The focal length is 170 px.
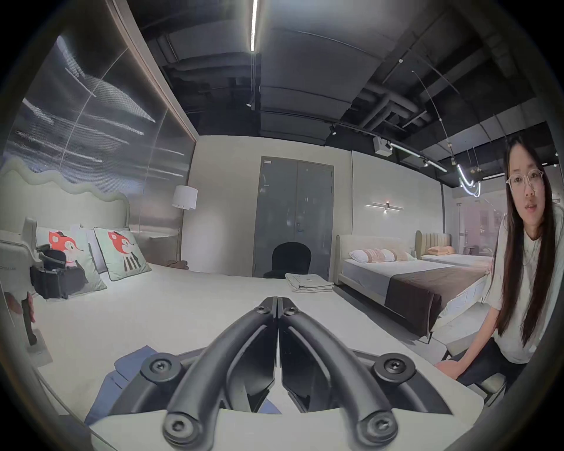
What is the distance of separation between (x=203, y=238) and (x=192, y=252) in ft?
1.100

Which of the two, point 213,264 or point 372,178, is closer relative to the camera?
point 213,264

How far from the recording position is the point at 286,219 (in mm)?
3014

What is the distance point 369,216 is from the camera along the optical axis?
10.500ft

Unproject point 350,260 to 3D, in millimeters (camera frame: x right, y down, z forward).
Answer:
(1182, 600, 2715)

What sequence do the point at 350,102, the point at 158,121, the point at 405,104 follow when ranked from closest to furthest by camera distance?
the point at 158,121, the point at 350,102, the point at 405,104

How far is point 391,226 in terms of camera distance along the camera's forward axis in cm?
324.9

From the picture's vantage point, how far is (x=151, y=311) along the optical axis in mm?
509

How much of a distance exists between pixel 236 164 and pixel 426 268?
3.600m

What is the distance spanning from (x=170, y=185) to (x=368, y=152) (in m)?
4.070

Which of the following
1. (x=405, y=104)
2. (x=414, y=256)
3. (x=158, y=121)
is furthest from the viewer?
(x=414, y=256)

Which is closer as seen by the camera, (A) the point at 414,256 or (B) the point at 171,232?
(B) the point at 171,232

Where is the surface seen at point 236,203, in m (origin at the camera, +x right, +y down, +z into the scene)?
(-0.816, -0.401, 2.898)

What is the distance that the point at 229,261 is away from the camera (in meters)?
2.837

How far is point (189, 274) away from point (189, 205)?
1.314 meters

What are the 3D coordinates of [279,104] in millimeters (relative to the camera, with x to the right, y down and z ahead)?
(-37, -1825, 2086)

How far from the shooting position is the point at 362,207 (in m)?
3.190

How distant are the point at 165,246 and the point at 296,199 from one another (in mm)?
2393

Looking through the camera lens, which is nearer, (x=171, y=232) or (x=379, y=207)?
(x=171, y=232)

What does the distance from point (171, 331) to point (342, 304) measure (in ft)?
2.783

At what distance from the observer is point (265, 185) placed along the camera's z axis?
9.786 ft

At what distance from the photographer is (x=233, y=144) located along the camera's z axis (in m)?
2.936

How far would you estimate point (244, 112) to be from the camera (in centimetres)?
298.4
